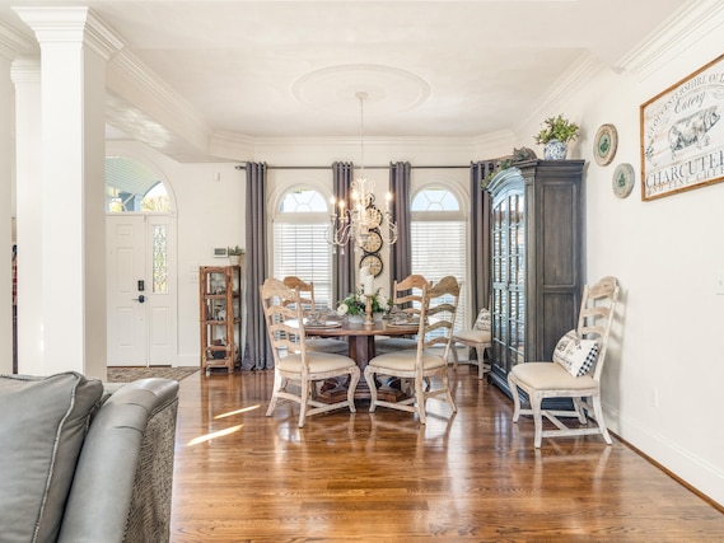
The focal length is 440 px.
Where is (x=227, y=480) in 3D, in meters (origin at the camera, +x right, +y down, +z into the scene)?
(-0.80, 1.24, 2.64)

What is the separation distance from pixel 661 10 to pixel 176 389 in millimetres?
3145

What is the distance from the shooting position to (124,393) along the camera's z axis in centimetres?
137

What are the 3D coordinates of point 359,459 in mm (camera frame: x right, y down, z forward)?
(-14, 1223, 2865)

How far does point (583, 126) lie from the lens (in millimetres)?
3802

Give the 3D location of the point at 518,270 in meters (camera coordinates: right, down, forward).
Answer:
(1.45, -0.01, 4.03)

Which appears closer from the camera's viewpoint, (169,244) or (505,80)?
(505,80)

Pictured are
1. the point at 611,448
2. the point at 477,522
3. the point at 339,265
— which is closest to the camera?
the point at 477,522

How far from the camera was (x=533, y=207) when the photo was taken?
371 centimetres

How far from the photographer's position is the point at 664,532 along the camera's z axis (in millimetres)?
2040

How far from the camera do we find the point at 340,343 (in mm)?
4334

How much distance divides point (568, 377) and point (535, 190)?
62.3 inches

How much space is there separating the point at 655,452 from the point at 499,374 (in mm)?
1813

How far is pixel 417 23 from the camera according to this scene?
8.66ft

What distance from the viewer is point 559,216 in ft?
12.2

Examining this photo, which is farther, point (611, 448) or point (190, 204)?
point (190, 204)

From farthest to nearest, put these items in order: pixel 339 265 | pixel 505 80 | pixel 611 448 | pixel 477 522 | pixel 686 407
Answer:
1. pixel 339 265
2. pixel 505 80
3. pixel 611 448
4. pixel 686 407
5. pixel 477 522

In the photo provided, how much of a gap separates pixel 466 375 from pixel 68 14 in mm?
4709

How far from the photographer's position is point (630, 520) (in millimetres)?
2132

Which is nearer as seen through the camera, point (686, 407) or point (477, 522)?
point (477, 522)

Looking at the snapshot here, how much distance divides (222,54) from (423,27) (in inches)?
66.4

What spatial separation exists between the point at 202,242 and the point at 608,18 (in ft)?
16.4

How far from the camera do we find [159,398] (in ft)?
4.73
